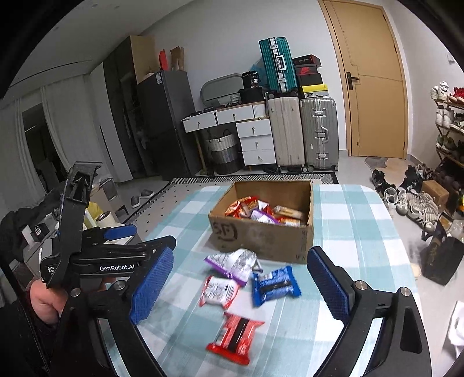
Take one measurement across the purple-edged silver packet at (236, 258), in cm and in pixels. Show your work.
Actual span ≈ 5.8 cm
Edge pixels: (226, 277), (242, 248)
Apparent span = √((242 − 226)² + (277 − 248)²) = 33 px
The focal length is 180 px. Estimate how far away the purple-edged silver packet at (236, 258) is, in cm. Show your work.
Depth = focal length × actual span ÷ apparent span = 180 × 5.8 ÷ 33 = 31.6 cm
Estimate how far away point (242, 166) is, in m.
2.045
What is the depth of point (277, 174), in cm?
174.2
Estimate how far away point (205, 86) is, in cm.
186.9
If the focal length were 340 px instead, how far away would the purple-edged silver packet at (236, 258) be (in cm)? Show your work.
Depth = focal length × actual span ÷ apparent span = 340 × 5.8 ÷ 33 = 59.8 cm
